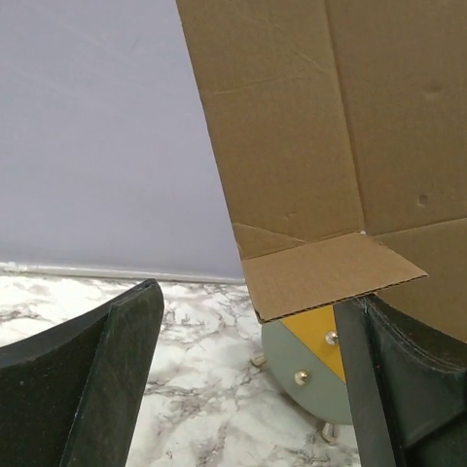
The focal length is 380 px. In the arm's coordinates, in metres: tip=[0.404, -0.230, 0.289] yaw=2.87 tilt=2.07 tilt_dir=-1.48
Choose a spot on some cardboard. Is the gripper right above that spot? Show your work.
Cardboard: pixel (390, 121)
Going straight down, the gripper lands at: (246, 286)
Error right in the picture ~ 0.015 m
Error up in the picture ~ 0.021 m
Picture right, in the arm's axes = (cos(yaw), sin(yaw)) = (cos(2.87), sin(2.87)) = (-0.963, 0.268)
Picture up, in the arm's axes = (-sin(yaw), cos(yaw)) = (-0.268, -0.963)
Move = error right * picture right + error up * picture up = 0.015 * (-0.963, 0.268) + 0.021 * (-0.268, -0.963) = (-0.020, -0.016) m
New position = tip + move = (0.404, -0.230) + (-0.020, -0.016) = (0.384, -0.246) m
Length of the move = sqrt((-0.020)**2 + (-0.016)**2) = 0.026 m
Lined up (within 0.02 m)? 0.026 >= 0.02, so no
